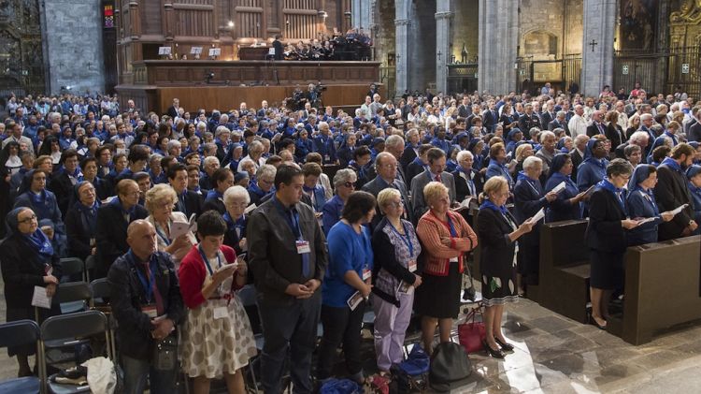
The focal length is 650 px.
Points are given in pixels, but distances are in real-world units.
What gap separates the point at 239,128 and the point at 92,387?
11.0m

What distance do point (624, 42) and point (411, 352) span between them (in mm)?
25868

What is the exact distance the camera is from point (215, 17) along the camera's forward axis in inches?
947

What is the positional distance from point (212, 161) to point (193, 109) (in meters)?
13.2

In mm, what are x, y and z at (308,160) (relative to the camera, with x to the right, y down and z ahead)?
(-531, -465, 8242)

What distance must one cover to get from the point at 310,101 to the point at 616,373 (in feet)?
56.8

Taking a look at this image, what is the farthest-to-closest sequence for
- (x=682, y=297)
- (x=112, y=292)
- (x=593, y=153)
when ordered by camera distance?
(x=593, y=153)
(x=682, y=297)
(x=112, y=292)

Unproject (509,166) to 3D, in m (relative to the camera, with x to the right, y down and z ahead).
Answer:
(2.30, -0.45, 9.33)

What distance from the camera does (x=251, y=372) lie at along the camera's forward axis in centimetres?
500

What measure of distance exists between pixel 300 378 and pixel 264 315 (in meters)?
0.61

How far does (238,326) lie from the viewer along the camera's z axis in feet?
15.1

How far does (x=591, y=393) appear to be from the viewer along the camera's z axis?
17.7 feet

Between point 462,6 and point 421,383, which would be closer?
point 421,383

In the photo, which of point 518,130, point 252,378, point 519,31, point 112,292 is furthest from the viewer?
point 519,31

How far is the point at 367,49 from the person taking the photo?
25.1 metres

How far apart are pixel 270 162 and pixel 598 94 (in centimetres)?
1895

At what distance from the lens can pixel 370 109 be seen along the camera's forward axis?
20.3 m

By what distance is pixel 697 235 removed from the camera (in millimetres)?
7008

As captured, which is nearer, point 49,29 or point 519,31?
point 519,31

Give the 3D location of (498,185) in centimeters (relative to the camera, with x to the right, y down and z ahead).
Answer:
(136, -10, 593)

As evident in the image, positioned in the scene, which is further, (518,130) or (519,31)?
(519,31)

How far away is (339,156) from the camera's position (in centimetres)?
1276

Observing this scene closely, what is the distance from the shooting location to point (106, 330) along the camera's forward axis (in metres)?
4.95
